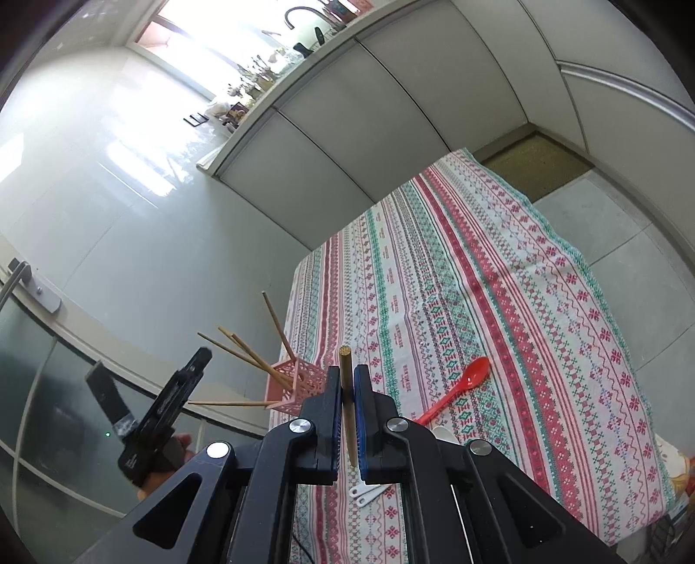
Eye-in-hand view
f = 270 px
How far back from the lens is the surface at (444,183)? I need it in cm. Roughly is fine.
=> ~53 centimetres.
how far away is the surface at (358,288) from the surface at (343,89)
I need it in cm. Roughly is fine.
=> ~77 centimetres.
In this photo, does the surface at (520,244) lie less than 50 centimetres from the point the shot was taken from?
=> Yep.
